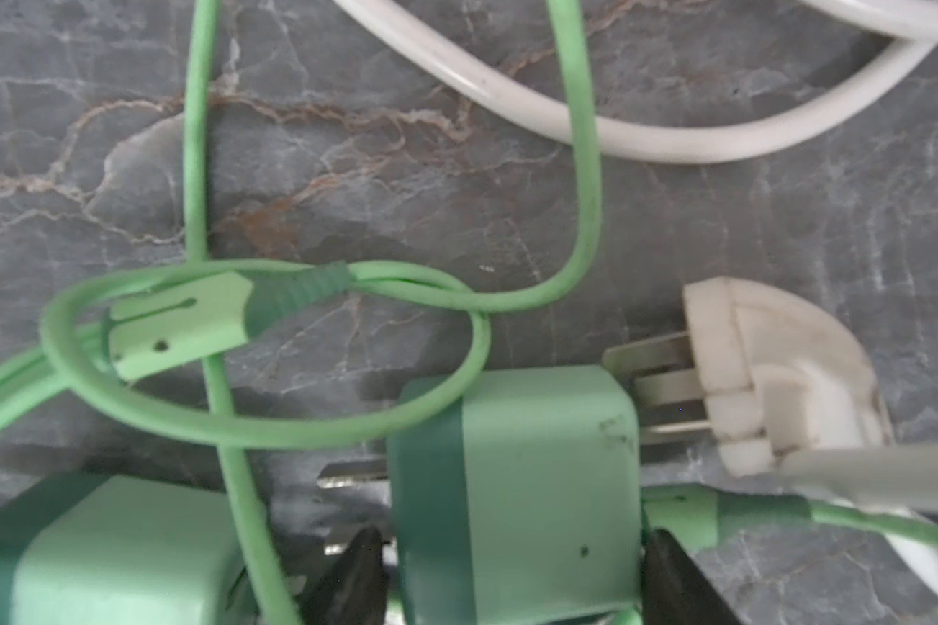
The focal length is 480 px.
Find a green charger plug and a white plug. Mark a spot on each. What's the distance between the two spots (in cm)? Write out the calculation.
Green charger plug: pixel (517, 490), depth ~ 8.6 cm
White plug: pixel (773, 364), depth ~ 8.0 cm
Difference in the image plane ~ 4.8 cm
Depth difference = 8.6 - 8.0 = 0.6 cm
Total distance = sqrt(difference in the image plane**2 + depth difference**2) = sqrt(4.8**2 + 0.6**2) = 4.8 cm
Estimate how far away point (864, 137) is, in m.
0.11
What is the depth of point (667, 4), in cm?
10.2
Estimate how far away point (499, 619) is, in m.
0.09
